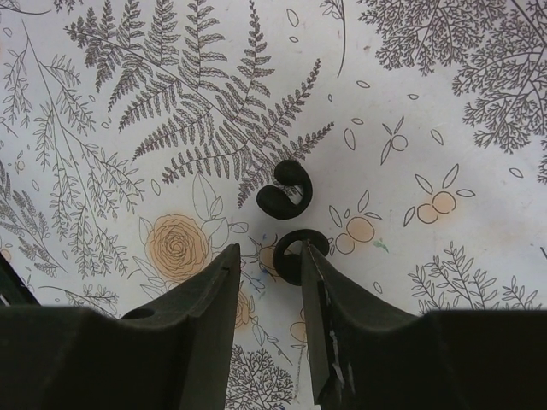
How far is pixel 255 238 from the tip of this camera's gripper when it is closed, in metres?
0.023

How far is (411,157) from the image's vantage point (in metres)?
0.143

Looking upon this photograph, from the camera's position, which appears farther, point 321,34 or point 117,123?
point 117,123

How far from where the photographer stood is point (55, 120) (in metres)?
0.197

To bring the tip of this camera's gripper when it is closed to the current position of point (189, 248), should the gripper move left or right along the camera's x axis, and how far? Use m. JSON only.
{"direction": "left", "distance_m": 0.045}

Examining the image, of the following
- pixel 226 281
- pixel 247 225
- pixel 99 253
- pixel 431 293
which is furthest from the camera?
pixel 99 253

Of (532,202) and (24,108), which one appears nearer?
(532,202)

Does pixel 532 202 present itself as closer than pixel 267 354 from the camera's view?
Yes

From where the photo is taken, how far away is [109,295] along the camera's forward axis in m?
0.206

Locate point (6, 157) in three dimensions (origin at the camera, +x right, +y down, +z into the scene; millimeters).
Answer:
(-172, -33, 214)

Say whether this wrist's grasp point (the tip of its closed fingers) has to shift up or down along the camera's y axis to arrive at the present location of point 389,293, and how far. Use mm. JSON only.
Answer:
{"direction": "down", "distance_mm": 20}

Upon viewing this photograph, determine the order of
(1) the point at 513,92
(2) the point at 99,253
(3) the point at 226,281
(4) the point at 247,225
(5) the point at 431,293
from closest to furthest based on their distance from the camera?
(3) the point at 226,281 → (1) the point at 513,92 → (5) the point at 431,293 → (4) the point at 247,225 → (2) the point at 99,253

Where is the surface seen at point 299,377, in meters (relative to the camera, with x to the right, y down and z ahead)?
(0.013, 0.088, 0.175)

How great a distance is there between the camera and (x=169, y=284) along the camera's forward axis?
0.191m

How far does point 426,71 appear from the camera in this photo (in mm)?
136

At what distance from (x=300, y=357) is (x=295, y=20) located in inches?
6.41

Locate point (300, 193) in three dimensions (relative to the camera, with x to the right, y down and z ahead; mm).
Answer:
(12, -7, 157)

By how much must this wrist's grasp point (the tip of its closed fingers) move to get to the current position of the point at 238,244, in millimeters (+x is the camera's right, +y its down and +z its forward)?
(-15, -3, 1)

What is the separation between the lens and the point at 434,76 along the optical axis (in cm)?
13.5

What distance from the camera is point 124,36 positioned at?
0.175 meters

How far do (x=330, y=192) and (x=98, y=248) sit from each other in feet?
0.473

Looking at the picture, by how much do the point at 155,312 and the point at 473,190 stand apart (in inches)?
5.09

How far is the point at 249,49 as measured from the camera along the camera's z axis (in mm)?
156

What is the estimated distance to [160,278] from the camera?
19.2 centimetres

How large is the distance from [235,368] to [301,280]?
69 millimetres

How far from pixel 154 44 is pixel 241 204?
0.306 ft

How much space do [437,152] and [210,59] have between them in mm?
113
